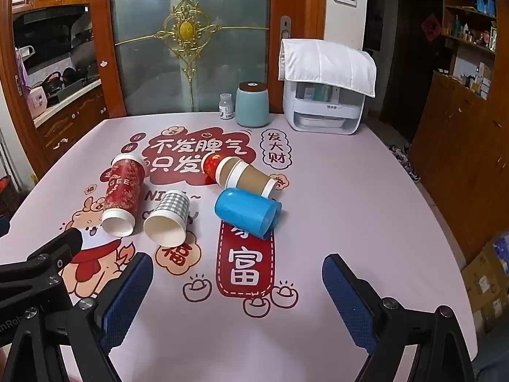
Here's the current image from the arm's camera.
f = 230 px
If the grey checked cup near (169, 218) and the blue cup near (246, 212) are sorted by x with reverse=True, which ends up last, the blue cup near (246, 212) or the grey checked cup near (169, 218)? Answer: the grey checked cup
After rotating the image 180 degrees, does the brown sleeved cup near (252, 179) appear to the left of the tall red cup near (123, 196)? Answer: yes
Counting items across the picture from one side, which side, right or left, should you count from for the small red cup near (214, 164) to be counted before the tall red cup near (123, 196)? Answer: right
Measuring each object's horizontal distance from the right edge of the image, which is farther, the brown sleeved cup near (252, 179) or the grey checked cup near (169, 218)? Answer: the grey checked cup
